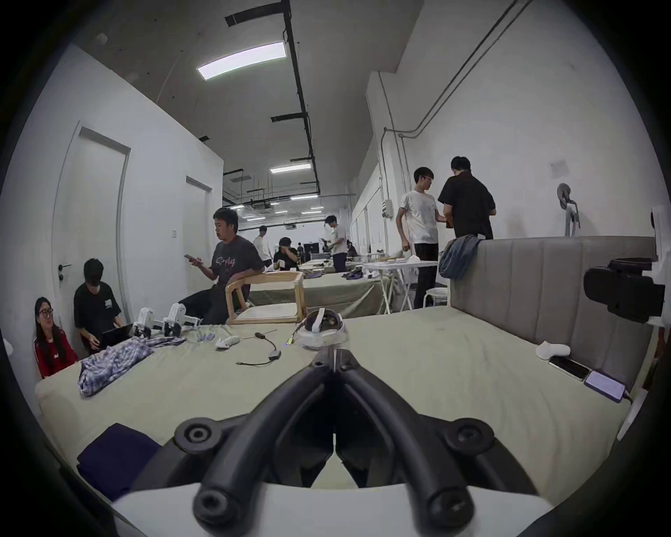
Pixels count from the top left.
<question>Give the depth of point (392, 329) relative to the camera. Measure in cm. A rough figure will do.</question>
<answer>About 85 centimeters</answer>
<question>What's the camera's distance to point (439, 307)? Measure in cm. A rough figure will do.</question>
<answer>About 108 centimeters</answer>
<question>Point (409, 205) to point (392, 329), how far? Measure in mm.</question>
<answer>About 1828 millimeters</answer>
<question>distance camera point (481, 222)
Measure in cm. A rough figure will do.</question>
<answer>About 138 centimeters</answer>
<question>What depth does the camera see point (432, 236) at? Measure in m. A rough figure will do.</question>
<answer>About 2.18 meters</answer>
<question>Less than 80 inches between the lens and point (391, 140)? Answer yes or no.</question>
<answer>No</answer>
